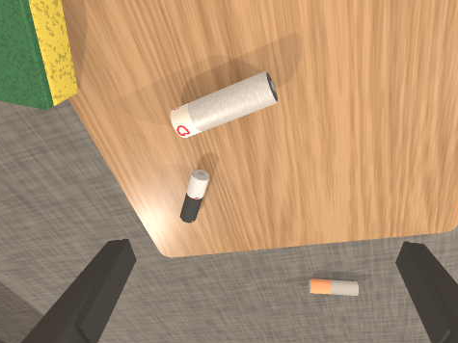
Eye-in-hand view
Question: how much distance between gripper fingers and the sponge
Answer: 17.4 cm

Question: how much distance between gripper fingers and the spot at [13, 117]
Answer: 23.1 cm

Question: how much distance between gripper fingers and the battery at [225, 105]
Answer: 10.6 cm

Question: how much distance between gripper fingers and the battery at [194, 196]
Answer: 13.9 cm

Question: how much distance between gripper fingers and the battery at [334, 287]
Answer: 22.2 cm

